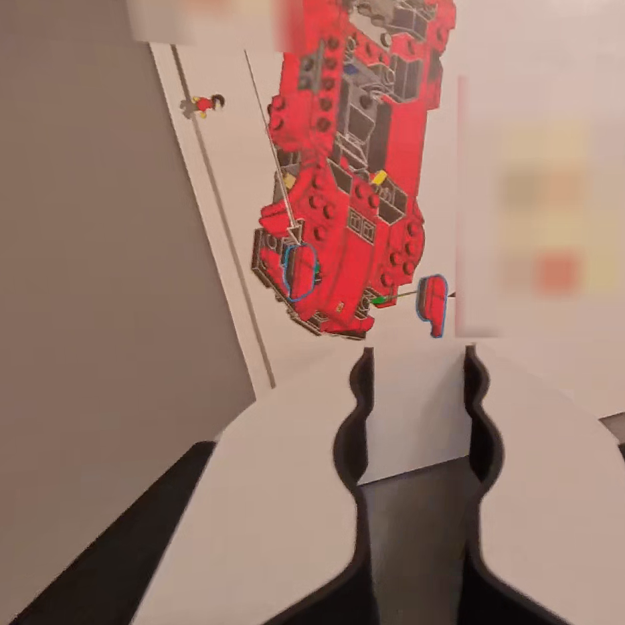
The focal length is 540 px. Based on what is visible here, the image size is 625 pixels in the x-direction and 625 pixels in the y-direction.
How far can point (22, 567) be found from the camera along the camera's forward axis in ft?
0.521

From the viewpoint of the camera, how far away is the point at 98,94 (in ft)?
0.535

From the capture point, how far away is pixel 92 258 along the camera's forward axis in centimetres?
16.1

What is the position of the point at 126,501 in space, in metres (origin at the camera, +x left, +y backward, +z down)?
(0.049, -0.156, 0.054)

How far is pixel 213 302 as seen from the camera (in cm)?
15.6

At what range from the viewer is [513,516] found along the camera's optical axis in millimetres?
72

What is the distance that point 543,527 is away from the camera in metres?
0.069

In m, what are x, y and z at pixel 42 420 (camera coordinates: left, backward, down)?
(0.069, -0.161, 0.031)

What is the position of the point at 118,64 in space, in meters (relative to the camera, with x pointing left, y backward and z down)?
(0.046, -0.163, -0.061)

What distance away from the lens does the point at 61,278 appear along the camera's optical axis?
0.162 meters

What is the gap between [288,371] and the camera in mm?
151

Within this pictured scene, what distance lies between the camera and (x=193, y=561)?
7.4 cm
